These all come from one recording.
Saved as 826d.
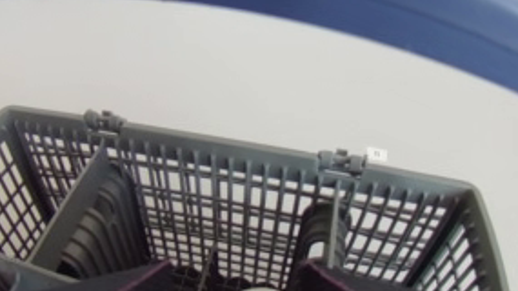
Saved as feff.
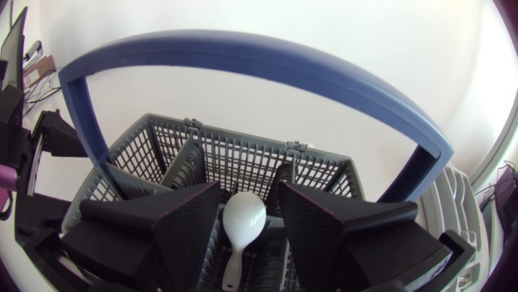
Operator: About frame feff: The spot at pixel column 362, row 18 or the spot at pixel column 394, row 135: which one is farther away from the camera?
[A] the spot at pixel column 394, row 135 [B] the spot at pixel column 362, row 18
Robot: A
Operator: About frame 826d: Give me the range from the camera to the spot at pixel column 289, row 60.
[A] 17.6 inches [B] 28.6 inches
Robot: A
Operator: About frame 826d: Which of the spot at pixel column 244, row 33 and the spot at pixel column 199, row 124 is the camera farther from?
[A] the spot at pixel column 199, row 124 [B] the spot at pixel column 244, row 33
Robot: B
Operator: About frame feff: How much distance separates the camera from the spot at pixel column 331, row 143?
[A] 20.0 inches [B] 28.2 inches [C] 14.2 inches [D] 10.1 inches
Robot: C
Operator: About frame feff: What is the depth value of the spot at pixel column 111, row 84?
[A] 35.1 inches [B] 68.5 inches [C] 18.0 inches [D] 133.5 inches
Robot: C
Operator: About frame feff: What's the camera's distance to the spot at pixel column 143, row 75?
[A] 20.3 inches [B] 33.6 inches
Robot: A
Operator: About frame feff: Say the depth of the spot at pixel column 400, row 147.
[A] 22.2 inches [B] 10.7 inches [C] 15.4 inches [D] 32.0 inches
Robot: C
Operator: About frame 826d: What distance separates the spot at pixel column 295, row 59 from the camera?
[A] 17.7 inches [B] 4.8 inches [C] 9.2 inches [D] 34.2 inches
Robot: A
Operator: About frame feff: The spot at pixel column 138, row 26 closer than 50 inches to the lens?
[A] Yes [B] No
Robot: A
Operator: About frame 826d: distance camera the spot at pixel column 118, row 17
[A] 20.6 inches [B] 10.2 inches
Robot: A
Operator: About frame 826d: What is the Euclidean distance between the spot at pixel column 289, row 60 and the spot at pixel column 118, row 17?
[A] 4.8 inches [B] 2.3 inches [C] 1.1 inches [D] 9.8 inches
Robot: D
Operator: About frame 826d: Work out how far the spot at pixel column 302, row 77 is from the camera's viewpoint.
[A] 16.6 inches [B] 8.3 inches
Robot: A
